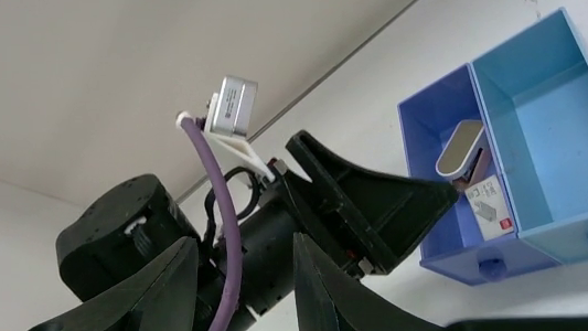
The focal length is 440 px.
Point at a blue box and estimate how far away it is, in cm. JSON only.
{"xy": [543, 88], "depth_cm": 37.7}
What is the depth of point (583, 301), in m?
0.305
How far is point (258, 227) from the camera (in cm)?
27.0
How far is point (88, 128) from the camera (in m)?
0.798
